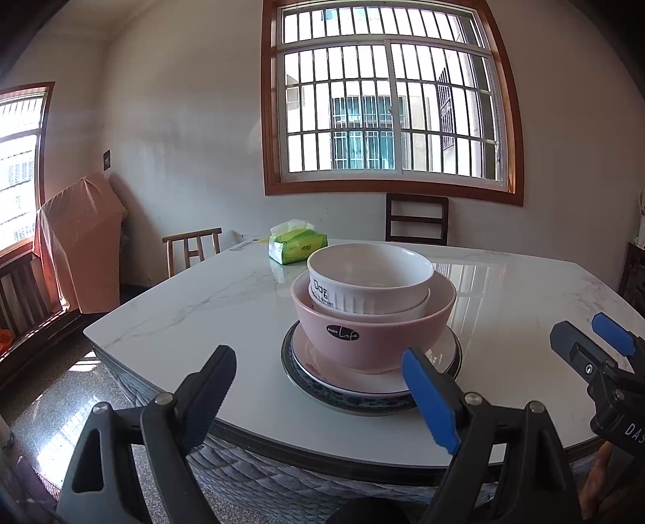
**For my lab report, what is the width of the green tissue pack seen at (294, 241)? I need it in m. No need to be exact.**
Looks like 0.14m.

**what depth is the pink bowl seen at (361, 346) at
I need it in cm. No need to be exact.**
About 16cm.

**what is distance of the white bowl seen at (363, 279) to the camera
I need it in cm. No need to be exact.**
Approximately 25cm.

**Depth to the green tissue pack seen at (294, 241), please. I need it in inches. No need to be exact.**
The camera is 24in from the green tissue pack seen at (294, 241).

